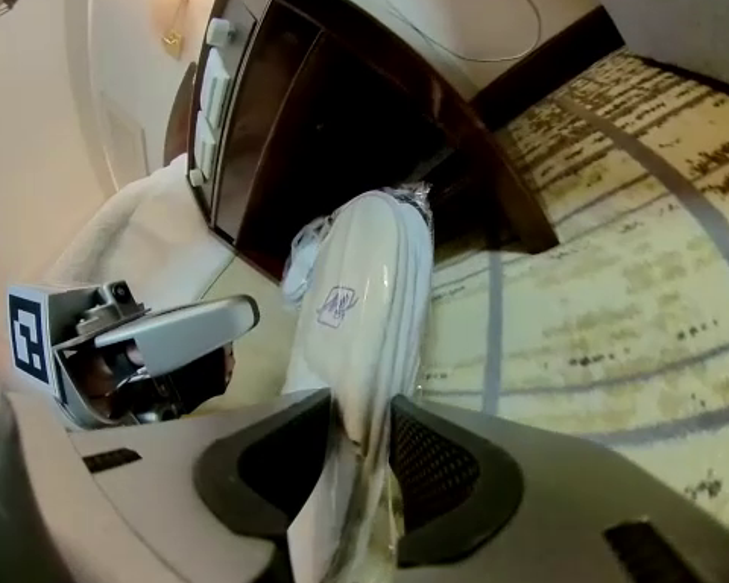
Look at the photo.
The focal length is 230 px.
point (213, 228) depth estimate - 44 cm
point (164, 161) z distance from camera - 102 cm
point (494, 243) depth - 28 cm
